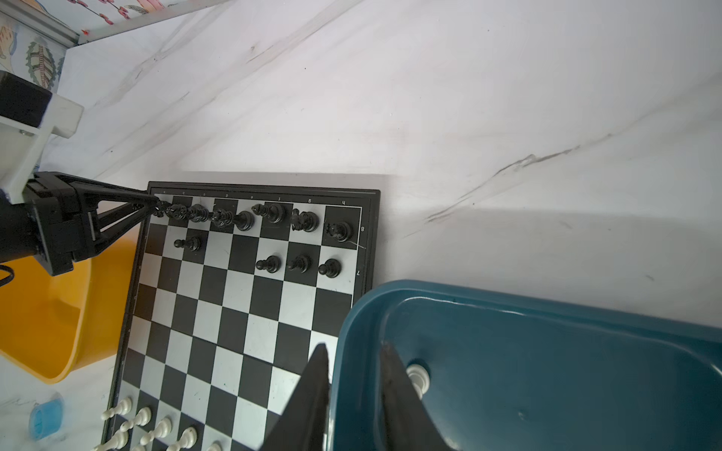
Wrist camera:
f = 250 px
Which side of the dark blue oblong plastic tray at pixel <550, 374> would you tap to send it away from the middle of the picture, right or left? left
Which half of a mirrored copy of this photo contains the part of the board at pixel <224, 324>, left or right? right
